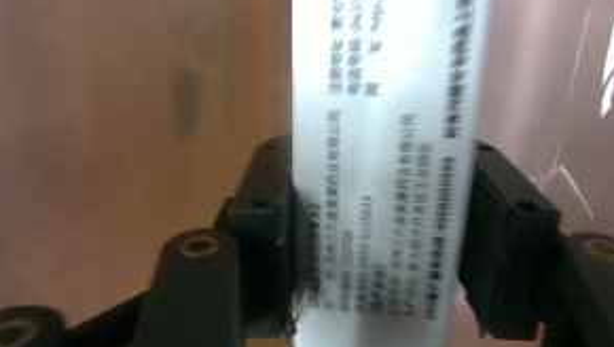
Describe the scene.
A white box covered in lines of dark Chinese print stands between the black jaws of a gripper. The text runs sideways along the box. Behind it is a blurred brownish surface, with a shinier, scratched pinkish area on the right.
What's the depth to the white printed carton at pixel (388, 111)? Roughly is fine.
3 inches.
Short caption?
White printed box between black gripper fingers
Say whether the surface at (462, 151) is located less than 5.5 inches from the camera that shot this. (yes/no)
Yes.
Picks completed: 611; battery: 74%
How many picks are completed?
611 picks
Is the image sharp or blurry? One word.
Blurry
